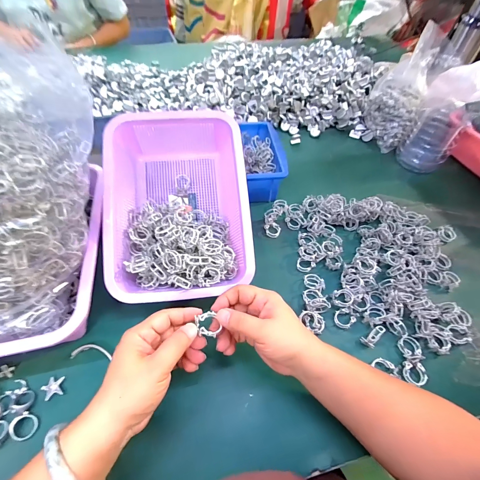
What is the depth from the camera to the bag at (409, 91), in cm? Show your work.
Opposite edges: (444, 34), (372, 137)
Actual size parallel to the image plane ≈ 28.7 cm
Size in pixels = √((444 − 372)² + (137 − 34)²) = 126 px
Focal length ≈ 270 px
Depth = focal length × actual size / size in pixels = 270 × 28.7 / 126 = 61.5 cm
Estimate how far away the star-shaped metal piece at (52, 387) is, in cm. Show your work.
Opposite edges: (50, 377), (50, 399)
Actual size parallel to the image plane ≈ 2.6 cm
Size in pixels = 399 − 377 = 22 px
Depth = focal length × actual size / size in pixels = 270 × 2.6 / 22 = 31.9 cm
